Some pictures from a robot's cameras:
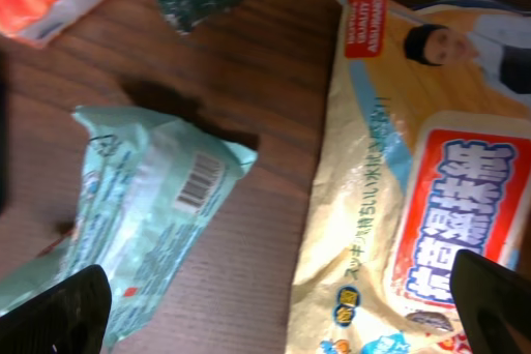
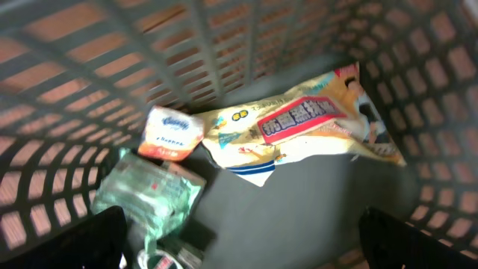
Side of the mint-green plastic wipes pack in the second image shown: left.
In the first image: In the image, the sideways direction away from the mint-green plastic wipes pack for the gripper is right.
